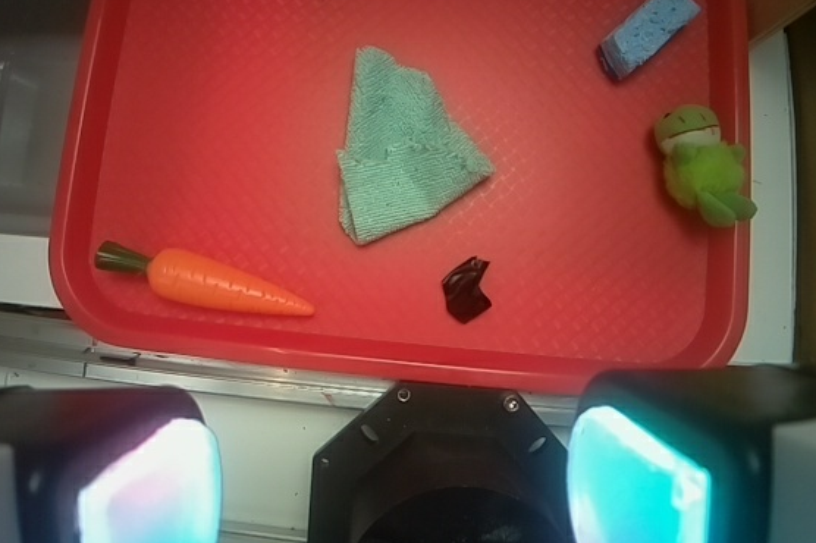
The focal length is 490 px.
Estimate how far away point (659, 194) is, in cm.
29.3
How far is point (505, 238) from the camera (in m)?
0.293
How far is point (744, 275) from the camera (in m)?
0.273
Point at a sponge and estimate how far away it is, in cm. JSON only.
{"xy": [668, 11], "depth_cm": 28.2}
